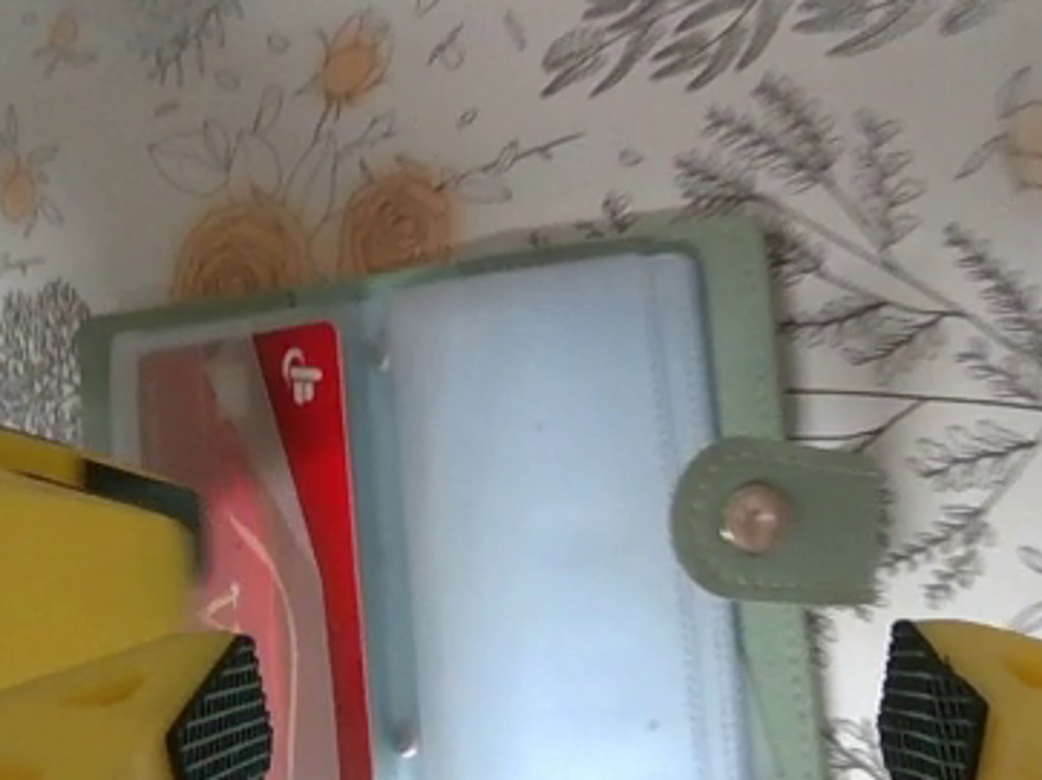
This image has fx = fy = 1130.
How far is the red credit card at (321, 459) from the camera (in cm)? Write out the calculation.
Physical size ≈ 6.9 cm
Edge pixels: (294, 326), (368, 690)
Size in the image = √((368 − 294)² + (690 − 326)²) = 371 px
Depth = focal length × physical size ÷ size in the image = 1130 × 6.9 ÷ 371 = 21.0 cm
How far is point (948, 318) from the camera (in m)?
0.176
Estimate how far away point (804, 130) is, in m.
0.190
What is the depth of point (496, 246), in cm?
21.5
